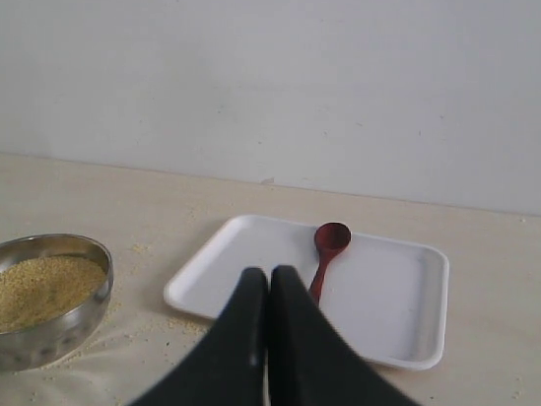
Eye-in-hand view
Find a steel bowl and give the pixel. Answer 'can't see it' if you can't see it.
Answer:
(47, 335)
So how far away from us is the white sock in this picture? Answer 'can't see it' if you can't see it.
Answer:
can't see it
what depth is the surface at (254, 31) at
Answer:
around 64.0 centimetres
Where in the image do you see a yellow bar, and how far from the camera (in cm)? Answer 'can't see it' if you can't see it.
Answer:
can't see it
